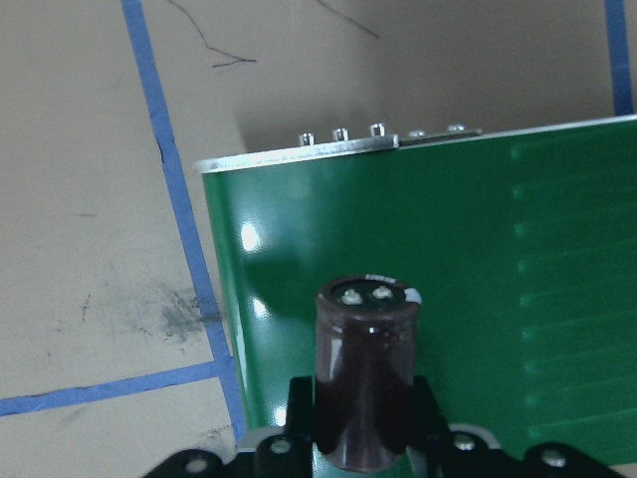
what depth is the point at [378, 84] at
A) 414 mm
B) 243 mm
B

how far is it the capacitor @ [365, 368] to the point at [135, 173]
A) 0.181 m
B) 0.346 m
A

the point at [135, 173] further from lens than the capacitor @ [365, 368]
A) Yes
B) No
A

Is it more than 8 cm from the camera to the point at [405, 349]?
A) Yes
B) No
A

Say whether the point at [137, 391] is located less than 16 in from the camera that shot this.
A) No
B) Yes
B

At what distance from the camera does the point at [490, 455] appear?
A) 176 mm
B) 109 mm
B

